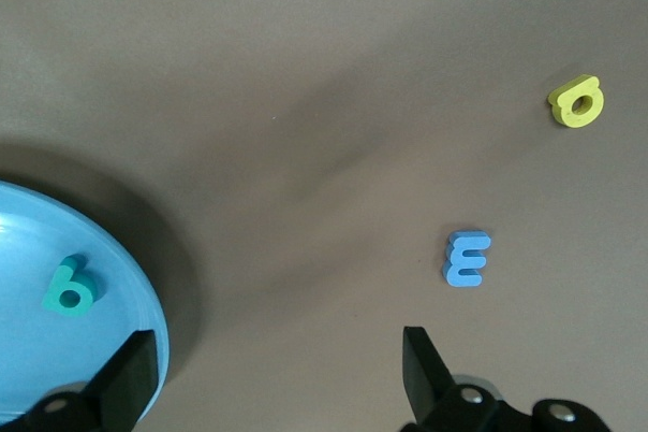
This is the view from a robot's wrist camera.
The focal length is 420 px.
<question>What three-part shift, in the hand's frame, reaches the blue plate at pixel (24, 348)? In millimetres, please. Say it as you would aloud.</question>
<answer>one hundred sixty-two millimetres left; forty-eight millimetres down; eighty-two millimetres forward</answer>
